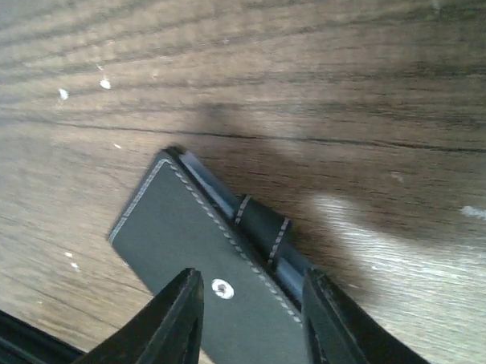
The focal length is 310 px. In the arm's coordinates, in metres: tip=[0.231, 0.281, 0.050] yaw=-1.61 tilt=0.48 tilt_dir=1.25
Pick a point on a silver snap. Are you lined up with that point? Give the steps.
Silver snap: at (222, 289)
Spot straight below the gripper: (272, 263)
Error right in the image ≈ -0.019 m
Error up in the image ≈ -0.016 m
Image right, in the arm's axes = (cos(yaw), sin(yaw)) = (cos(-1.61), sin(-1.61)) = (-0.039, -0.999)
Image up, in the arm's axes = (-sin(yaw), cos(yaw)) = (0.999, -0.039)
Move = error right * image right + error up * image up = -0.019 * (-0.039, -0.999) + (-0.016) * (0.999, -0.039) = (-0.015, 0.020) m
New position = tip + move = (0.231, 0.281) + (-0.015, 0.020) = (0.216, 0.301) m
Distance to move = sqrt((-0.015)^2 + 0.020^2) = 0.025 m
Lined up (within 0.02 m)? 0.025 >= 0.02, so no
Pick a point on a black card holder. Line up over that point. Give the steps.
Black card holder: at (170, 230)
Spot straight below the gripper: (272, 263)
Error right in the image ≈ -0.046 m
Error up in the image ≈ 0.001 m
Image right, in the arm's axes = (cos(yaw), sin(yaw)) = (cos(-1.61), sin(-1.61)) = (-0.039, -0.999)
Image up, in the arm's axes = (-sin(yaw), cos(yaw)) = (0.999, -0.039)
Move = error right * image right + error up * image up = -0.046 * (-0.039, -0.999) + 0.001 * (0.999, -0.039) = (0.003, 0.046) m
New position = tip + move = (0.231, 0.281) + (0.003, 0.046) = (0.234, 0.327) m
Distance to move = sqrt(0.003^2 + 0.046^2) = 0.046 m
Lined up already (within 0.02 m)? 0.046 >= 0.02, so no
